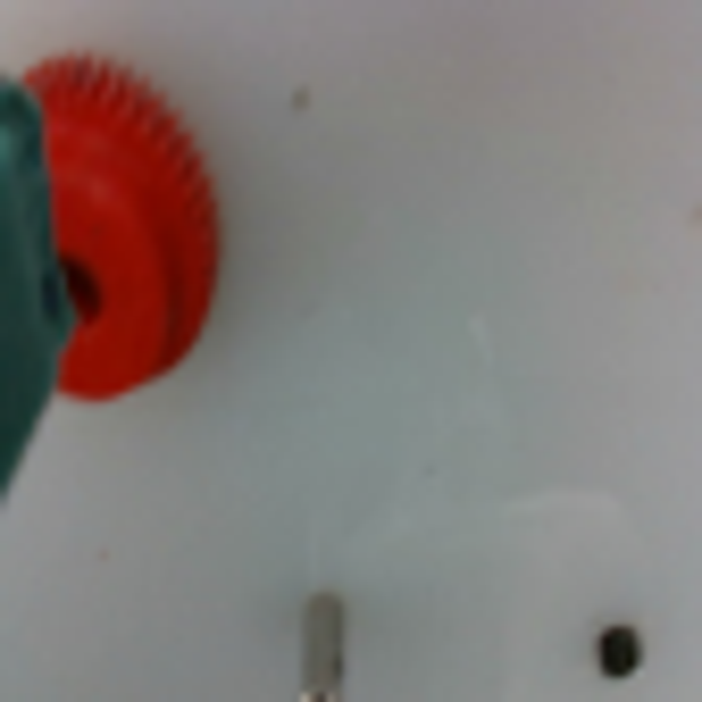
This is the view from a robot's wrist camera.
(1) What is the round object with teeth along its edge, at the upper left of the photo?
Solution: The object appears to be a gear.
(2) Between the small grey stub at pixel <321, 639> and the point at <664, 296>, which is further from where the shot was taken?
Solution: The small grey stub at pixel <321, 639> sits farther back.
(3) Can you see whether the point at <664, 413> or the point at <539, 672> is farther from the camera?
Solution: The point at <539, 672> is the farther one.
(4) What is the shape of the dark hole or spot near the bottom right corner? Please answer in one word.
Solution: Oval
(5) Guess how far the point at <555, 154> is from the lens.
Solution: About 8.7 inches from the camera.
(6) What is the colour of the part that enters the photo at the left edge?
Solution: The part at the left edge is dark teal green.
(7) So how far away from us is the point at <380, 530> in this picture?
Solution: Close to 11.2 inches.
